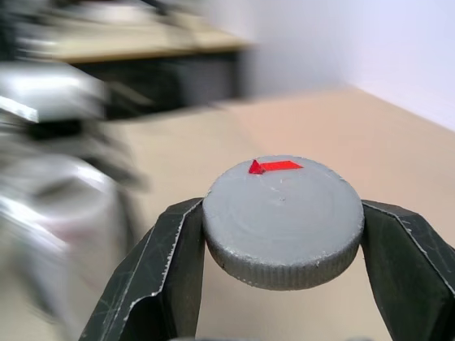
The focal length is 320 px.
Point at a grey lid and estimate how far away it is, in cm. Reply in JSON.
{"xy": [284, 228], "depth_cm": 8.6}
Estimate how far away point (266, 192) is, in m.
0.098
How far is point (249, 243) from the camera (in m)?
0.082
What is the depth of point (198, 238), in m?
0.087
